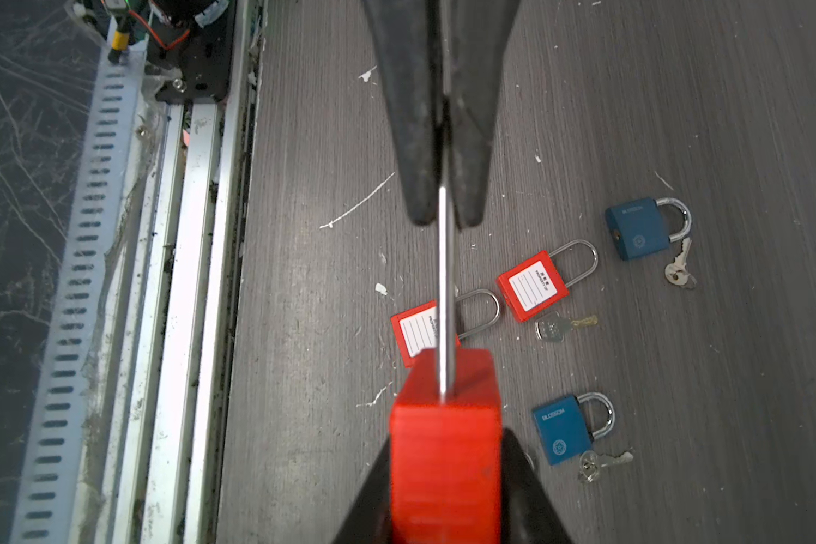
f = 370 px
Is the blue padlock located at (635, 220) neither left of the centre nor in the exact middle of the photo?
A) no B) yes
B) yes
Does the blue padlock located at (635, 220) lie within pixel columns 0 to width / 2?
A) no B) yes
A) no
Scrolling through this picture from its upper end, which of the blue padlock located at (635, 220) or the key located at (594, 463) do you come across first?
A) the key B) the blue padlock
B) the blue padlock
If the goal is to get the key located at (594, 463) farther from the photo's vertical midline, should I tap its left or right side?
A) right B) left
B) left
